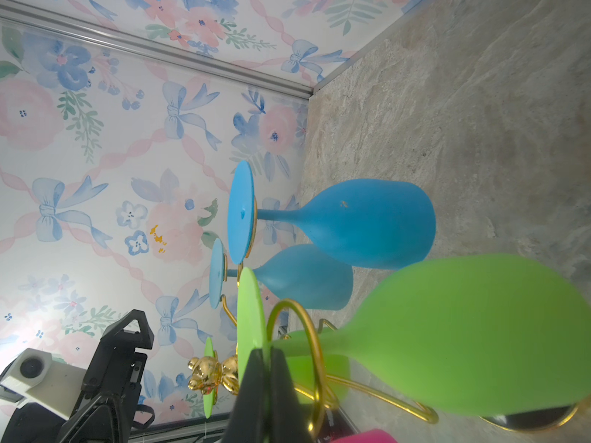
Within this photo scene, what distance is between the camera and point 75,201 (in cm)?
54.9

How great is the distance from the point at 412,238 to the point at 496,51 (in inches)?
10.84

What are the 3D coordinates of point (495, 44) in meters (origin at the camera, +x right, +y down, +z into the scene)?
(0.243, -0.204, 0.334)

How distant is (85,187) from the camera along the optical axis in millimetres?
558

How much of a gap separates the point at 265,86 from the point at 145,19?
325 millimetres

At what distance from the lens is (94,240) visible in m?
0.573

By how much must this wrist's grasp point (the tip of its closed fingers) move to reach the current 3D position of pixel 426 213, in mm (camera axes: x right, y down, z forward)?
(120, -57, 131)

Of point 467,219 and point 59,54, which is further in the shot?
point 59,54

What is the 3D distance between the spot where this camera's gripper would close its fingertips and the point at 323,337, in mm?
34

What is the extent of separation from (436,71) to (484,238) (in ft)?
0.797

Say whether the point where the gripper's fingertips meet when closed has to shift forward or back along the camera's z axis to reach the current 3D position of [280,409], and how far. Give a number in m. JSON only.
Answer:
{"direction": "back", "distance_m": 0.030}

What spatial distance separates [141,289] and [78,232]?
0.201 m

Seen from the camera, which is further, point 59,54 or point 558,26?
point 59,54

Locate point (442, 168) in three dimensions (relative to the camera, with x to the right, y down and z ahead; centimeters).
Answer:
(20.9, -7.1, 38.2)

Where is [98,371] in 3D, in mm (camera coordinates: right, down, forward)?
(-247, 176, 285)

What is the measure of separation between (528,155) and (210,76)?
2.288 ft

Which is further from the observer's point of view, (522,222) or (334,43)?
(334,43)

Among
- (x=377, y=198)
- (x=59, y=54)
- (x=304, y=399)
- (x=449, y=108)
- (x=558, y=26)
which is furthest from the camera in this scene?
(x=59, y=54)

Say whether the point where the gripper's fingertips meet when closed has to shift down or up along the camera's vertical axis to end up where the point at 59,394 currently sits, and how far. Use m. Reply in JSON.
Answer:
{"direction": "down", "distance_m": 0.136}

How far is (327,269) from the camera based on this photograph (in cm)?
30.7

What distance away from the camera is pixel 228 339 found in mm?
758

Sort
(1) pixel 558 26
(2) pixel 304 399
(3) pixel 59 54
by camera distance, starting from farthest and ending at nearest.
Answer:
(3) pixel 59 54 → (1) pixel 558 26 → (2) pixel 304 399

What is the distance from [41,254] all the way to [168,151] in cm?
37.5

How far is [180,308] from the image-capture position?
68.3 centimetres

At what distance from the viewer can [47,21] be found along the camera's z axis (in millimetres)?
496

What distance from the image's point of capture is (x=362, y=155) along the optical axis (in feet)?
1.768

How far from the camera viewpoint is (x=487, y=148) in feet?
1.089
